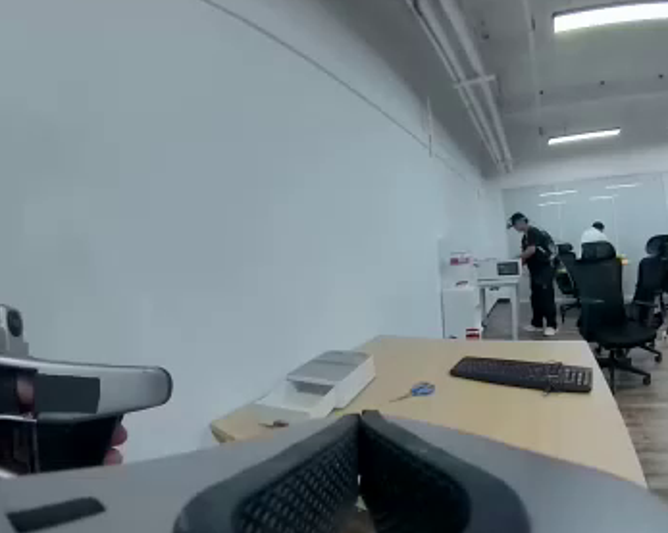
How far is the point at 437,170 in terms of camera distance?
2603 mm

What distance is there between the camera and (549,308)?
10.010 ft

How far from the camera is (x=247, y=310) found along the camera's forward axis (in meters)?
0.92

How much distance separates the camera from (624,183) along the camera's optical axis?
3.50 m

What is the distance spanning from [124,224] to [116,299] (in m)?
0.18

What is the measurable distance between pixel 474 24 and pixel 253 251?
3.47 m

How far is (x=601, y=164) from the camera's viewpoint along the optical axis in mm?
3740

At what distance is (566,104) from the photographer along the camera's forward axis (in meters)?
3.56

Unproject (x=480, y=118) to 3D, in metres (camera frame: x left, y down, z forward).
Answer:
(-1.632, -1.707, 2.865)

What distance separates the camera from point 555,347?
937mm

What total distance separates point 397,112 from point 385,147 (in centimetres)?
44.2

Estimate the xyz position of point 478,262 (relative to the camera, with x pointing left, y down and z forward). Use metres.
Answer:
(-1.800, -0.052, 3.374)

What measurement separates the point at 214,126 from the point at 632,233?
19.599ft

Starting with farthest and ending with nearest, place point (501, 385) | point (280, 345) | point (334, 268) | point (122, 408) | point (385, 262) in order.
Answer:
point (385, 262)
point (334, 268)
point (280, 345)
point (501, 385)
point (122, 408)

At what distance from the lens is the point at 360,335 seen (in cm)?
140.7

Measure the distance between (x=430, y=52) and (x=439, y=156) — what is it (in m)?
1.21

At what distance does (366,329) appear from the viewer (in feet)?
4.77

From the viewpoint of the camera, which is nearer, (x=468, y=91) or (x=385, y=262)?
(x=385, y=262)

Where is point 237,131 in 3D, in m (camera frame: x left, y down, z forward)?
(0.328, -0.451, 0.920)

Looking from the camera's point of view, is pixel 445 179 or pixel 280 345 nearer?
pixel 280 345

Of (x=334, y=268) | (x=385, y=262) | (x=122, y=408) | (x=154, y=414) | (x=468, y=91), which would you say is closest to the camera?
(x=122, y=408)

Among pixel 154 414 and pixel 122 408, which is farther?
pixel 154 414

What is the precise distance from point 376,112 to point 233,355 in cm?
161.1
